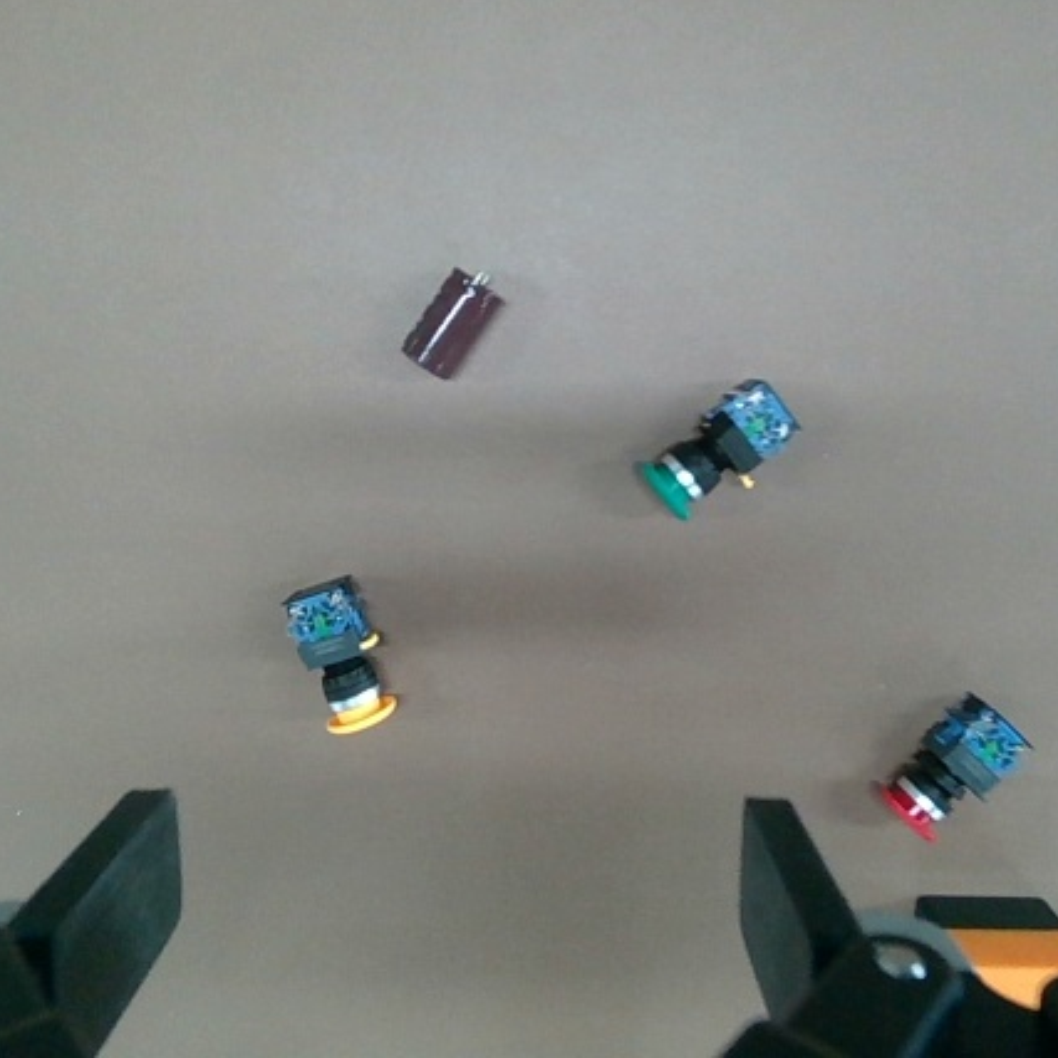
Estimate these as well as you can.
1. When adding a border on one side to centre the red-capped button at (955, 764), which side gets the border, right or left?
right
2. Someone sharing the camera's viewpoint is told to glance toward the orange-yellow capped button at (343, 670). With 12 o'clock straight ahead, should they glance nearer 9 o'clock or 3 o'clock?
9 o'clock
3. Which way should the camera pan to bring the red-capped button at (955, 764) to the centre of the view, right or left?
right
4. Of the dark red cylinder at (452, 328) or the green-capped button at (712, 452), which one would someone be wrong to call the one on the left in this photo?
the green-capped button
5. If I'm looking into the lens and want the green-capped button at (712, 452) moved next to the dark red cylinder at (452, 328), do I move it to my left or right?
right
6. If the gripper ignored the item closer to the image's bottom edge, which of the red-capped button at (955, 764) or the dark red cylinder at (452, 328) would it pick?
the dark red cylinder
